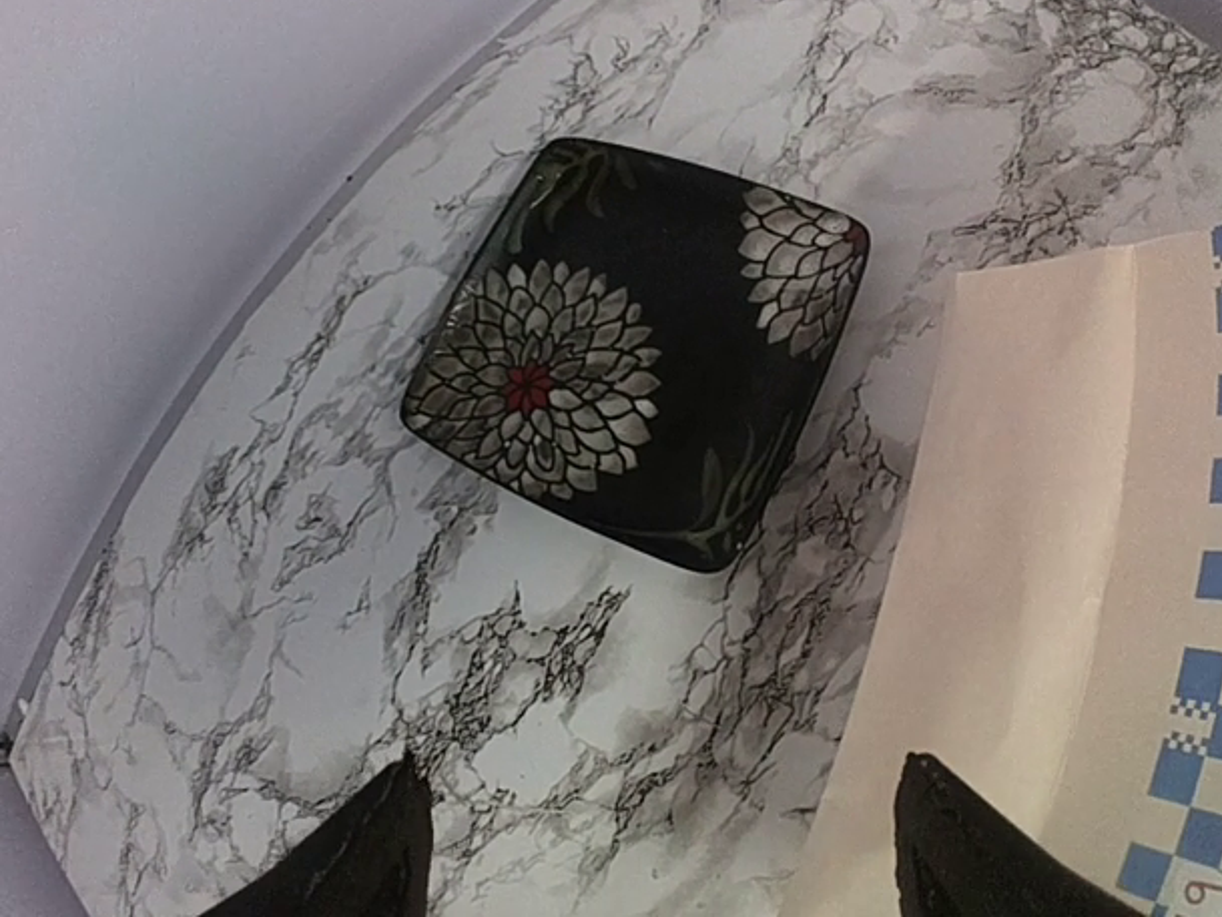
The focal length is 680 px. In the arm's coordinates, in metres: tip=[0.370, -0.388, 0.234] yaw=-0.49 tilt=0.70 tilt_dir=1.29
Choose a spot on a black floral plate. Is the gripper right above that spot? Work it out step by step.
Black floral plate: pixel (631, 350)
Spot straight below the gripper: (742, 678)
Gap right in the image: about -0.050 m
Gap up in the image: about 0.162 m
Image right, in the arm's axes = (cos(yaw), sin(yaw)) = (cos(-0.49), sin(-0.49)) = (0.882, -0.471)
Image up, in the arm's axes = (-sin(yaw), cos(yaw)) = (0.471, 0.882)
Move = gap right * image right + gap up * image up = -0.050 * (0.882, -0.471) + 0.162 * (0.471, 0.882) = (0.032, 0.166) m
New position = tip + move = (0.370, -0.388) + (0.032, 0.166) = (0.402, -0.222) m
Length of the move = sqrt(0.032^2 + 0.166^2) = 0.169 m
Lined up (within 0.02 m)? 0.169 >= 0.02, so no
